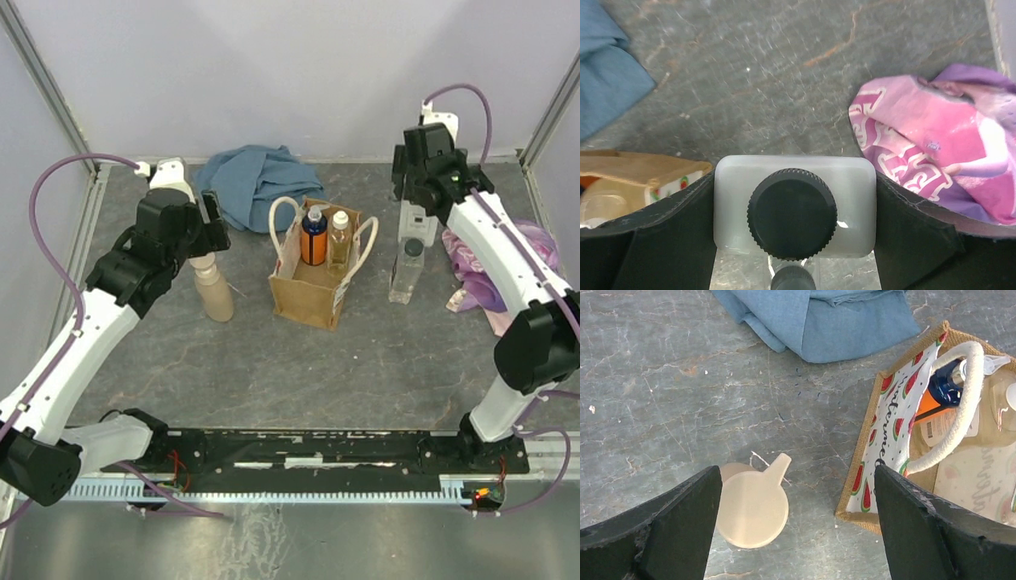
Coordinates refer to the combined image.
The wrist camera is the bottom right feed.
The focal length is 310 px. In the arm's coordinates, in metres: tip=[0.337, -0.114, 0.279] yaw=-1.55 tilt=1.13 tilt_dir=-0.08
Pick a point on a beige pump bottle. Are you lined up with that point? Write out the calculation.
Beige pump bottle: pixel (752, 508)
Spot straight below the gripper: (778, 482)
Gap right in the picture ≈ -0.016 m
Gap up in the picture ≈ -0.016 m
Picture right, in the arm's axes = (cos(yaw), sin(yaw)) = (cos(-1.55), sin(-1.55)) = (0.021, -1.000)
Picture up, in the arm's axes = (-sin(yaw), cos(yaw)) = (1.000, 0.021)
Move = gap right × picture right + gap up × picture up = -0.016 × (0.021, -1.000) + (-0.016) × (1.000, 0.021) = (-0.016, 0.016) m
Goal = tip + move = (0.337, -0.114) + (-0.016, 0.016) = (0.321, -0.098) m
Distance to move = √((-0.016)² + 0.016²) = 0.023 m
Lined up (within 0.02 m)? 0.023 ≥ 0.02, so no
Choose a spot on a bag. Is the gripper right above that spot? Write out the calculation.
Bag: pixel (881, 445)
Spot straight below the gripper: (778, 482)
Gap right in the picture ≈ 0.137 m
Gap up in the picture ≈ 0.055 m
Picture right, in the arm's axes = (cos(yaw), sin(yaw)) = (cos(-1.55), sin(-1.55)) = (0.021, -1.000)
Picture up, in the arm's axes = (-sin(yaw), cos(yaw)) = (1.000, 0.021)
Move = gap right × picture right + gap up × picture up = 0.137 × (0.021, -1.000) + 0.055 × (1.000, 0.021) = (0.058, -0.136) m
Goal = tip + move = (0.337, -0.114) + (0.058, -0.136) = (0.395, -0.250) m
Distance to move = √(0.058² + (-0.136)²) = 0.148 m
Lined up (within 0.02 m)? 0.148 ≥ 0.02, so no
